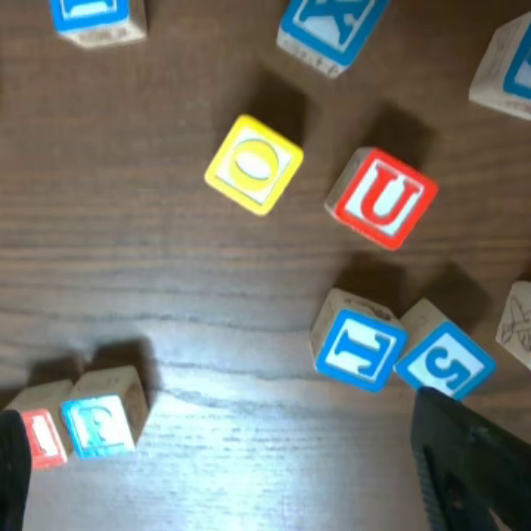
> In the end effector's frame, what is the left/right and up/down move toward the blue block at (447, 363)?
right 9.9 cm / down 4.8 cm
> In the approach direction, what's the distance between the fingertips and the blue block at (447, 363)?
9.0 cm
